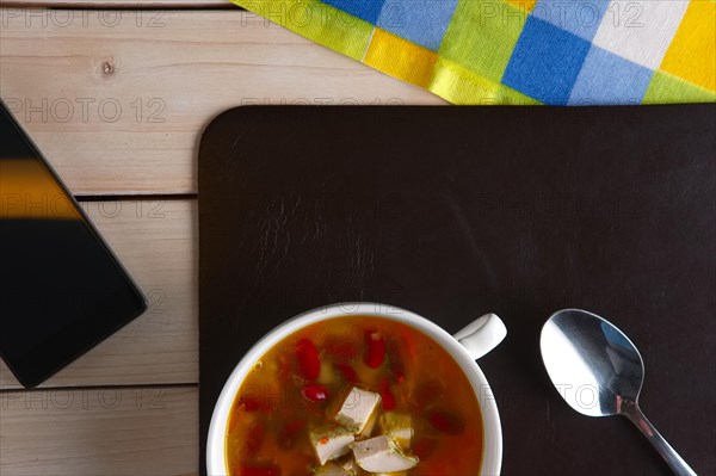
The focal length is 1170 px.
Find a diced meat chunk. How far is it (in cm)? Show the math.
Location: (357, 409)
Edges: (344, 426), (370, 391)
Span in the image = √((370 - 344)² + (426 - 391)²) = 44 px
Actual span ≈ 1.9 cm
Distance = focal length · actual span / span in the image = 1170 · 1.9 / 44 = 50.5 cm
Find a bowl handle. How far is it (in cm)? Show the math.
Location: (481, 335)
Edges: (462, 345), (504, 323)
Span in the image = √((504 - 462)² + (345 - 323)²) = 47 px
Actual span ≈ 2.1 cm
Distance = focal length · actual span / span in the image = 1170 · 2.1 / 47 = 52.3 cm
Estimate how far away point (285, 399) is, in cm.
52.1
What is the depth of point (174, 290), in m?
0.565
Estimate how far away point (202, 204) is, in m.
0.563
